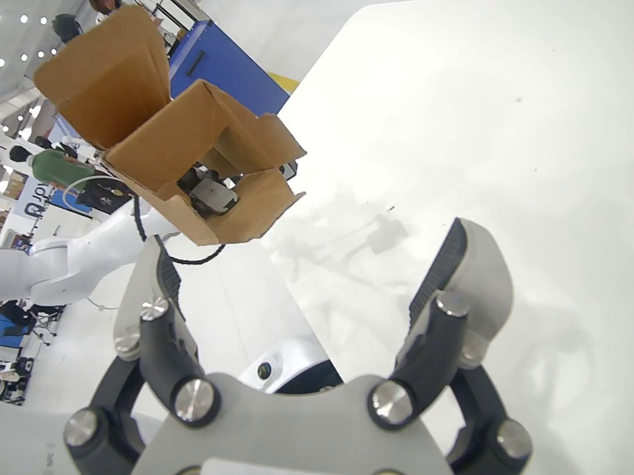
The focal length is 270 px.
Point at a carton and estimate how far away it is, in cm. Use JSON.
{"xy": [109, 84], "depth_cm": 15.4}
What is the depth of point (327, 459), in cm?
4.8
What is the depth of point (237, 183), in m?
0.23
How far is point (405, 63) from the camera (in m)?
0.49
